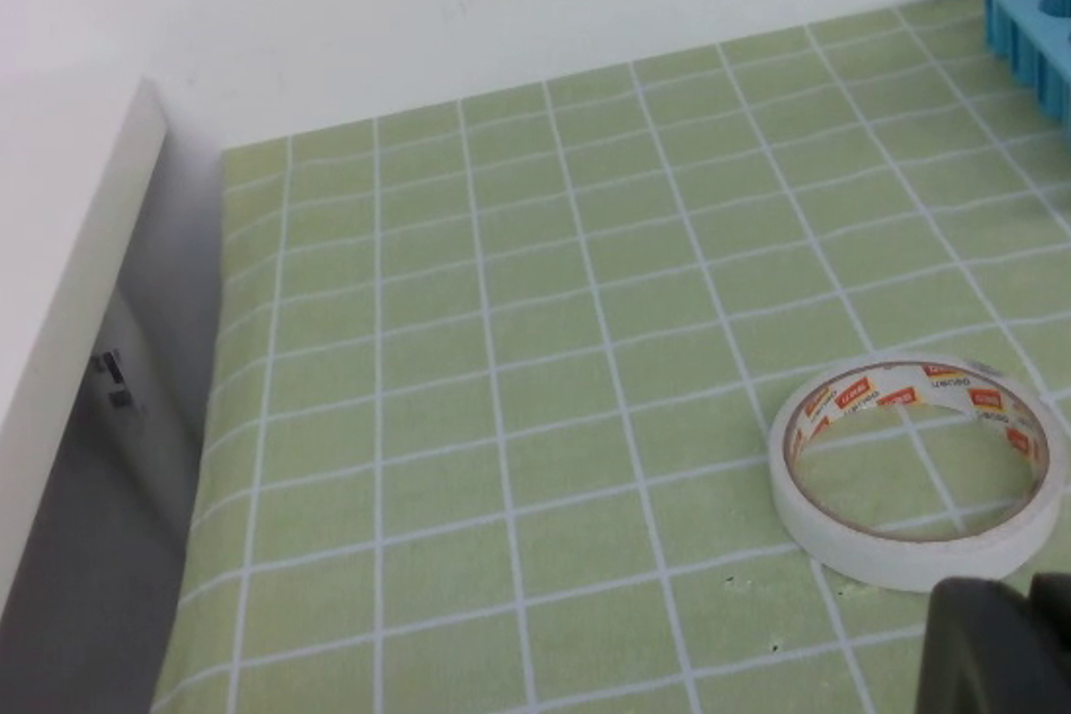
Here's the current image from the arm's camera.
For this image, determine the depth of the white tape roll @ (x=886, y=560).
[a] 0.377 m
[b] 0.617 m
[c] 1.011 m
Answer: [a] 0.377 m
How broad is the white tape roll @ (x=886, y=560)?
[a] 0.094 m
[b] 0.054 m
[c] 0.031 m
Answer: [a] 0.094 m
